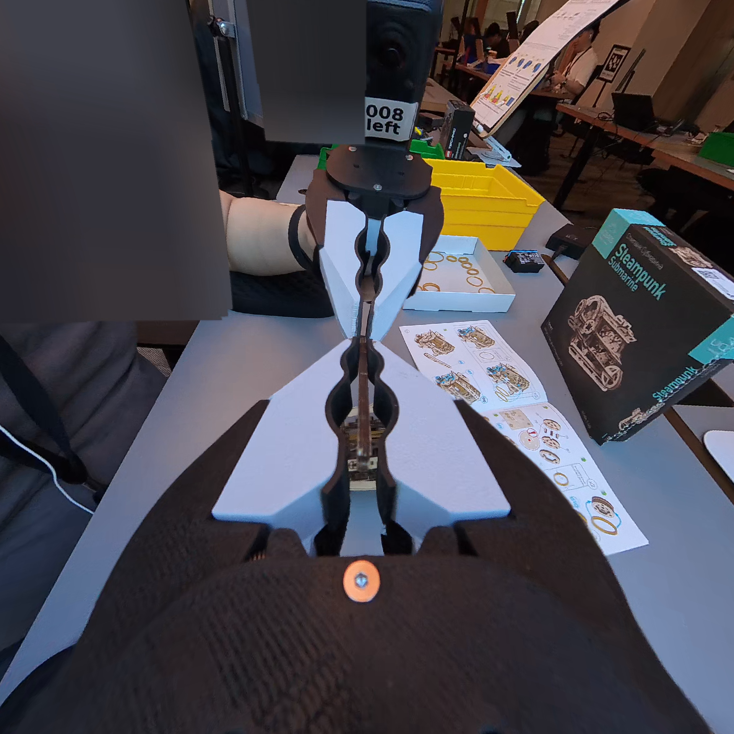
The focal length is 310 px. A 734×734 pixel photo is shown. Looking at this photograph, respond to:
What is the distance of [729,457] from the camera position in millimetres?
334

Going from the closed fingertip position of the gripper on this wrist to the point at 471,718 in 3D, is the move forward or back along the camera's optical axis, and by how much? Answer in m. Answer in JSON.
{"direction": "back", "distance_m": 0.115}

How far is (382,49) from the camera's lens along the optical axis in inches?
6.25

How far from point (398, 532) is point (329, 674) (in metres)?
0.238

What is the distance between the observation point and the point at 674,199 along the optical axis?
188.8 centimetres

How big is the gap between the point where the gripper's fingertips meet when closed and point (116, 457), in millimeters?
302

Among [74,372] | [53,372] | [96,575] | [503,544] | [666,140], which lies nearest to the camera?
[503,544]

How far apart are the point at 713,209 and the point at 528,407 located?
2.147 meters

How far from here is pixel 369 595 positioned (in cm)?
5.1

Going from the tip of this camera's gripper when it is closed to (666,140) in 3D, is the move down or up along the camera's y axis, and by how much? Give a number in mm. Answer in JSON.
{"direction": "up", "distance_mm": 1275}

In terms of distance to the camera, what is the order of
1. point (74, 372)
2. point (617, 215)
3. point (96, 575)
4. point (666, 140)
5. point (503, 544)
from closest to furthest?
point (503, 544) < point (96, 575) < point (74, 372) < point (617, 215) < point (666, 140)

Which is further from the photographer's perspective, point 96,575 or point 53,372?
point 53,372

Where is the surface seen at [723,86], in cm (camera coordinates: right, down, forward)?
(571.6, -450.2, 493.8)

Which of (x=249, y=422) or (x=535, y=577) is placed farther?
(x=249, y=422)

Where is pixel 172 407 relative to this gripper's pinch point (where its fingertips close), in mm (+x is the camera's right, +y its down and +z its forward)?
(-199, 55, 163)

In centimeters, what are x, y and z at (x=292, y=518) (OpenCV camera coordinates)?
(-1.6, 3.2, 6.5)

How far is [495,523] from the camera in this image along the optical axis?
63 mm

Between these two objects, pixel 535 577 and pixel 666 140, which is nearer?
pixel 535 577

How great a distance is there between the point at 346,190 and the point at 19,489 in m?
0.331

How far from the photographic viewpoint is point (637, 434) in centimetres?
34.7

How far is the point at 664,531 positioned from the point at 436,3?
418 mm

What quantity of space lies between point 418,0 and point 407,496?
210 millimetres

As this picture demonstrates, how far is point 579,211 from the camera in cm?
298.3

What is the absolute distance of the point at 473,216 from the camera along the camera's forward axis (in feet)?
1.825

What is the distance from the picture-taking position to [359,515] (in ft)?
0.865

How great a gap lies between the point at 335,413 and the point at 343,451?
0.019 m

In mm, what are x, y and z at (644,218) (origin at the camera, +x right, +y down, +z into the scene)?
(292, -157, 324)
